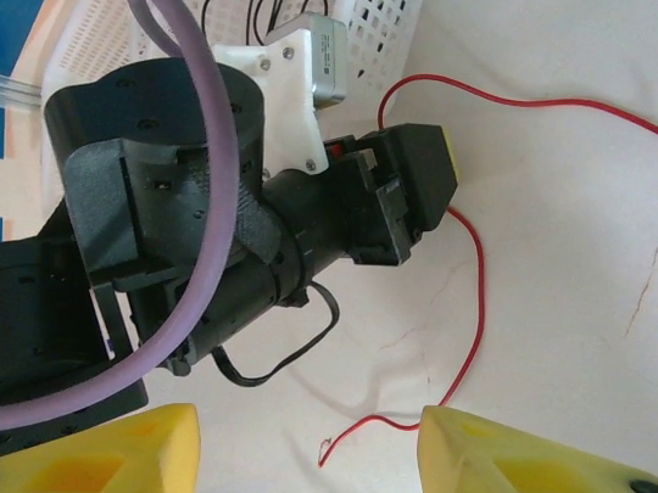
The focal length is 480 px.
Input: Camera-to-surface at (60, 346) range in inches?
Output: 6.3in.
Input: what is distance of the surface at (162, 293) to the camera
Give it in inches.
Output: 6.8in.
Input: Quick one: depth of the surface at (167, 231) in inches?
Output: 6.1in.
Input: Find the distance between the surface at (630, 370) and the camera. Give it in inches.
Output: 9.6in.
